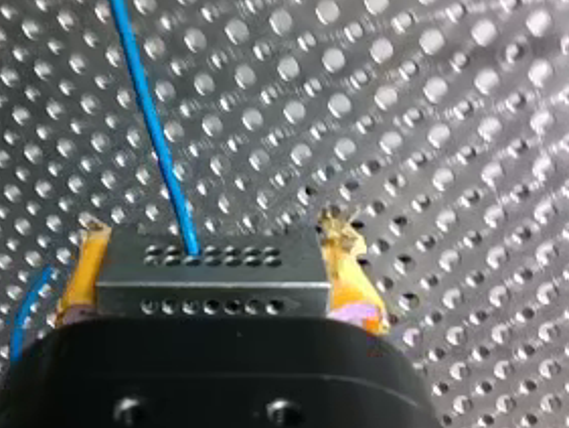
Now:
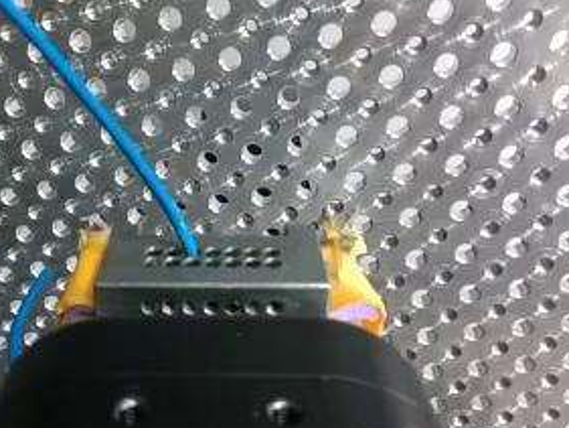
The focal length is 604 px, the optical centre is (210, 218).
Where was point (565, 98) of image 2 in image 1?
out of view
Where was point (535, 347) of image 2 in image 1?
out of view
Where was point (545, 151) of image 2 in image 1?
out of view
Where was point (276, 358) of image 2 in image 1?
on the gripper
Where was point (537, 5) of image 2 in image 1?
out of view
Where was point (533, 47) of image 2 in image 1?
out of view
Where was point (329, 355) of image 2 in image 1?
on the gripper
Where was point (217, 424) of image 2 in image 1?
on the gripper
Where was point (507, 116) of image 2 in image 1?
out of view
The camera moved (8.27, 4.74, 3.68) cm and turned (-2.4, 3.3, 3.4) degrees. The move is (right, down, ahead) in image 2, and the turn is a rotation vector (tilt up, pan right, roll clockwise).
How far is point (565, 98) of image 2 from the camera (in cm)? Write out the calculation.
In image 1: out of view, so can't triangulate
Depth by eye ≈ 22.9 cm
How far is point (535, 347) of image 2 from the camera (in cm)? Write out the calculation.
In image 1: out of view, so can't triangulate
Depth by eye ≈ 27.4 cm
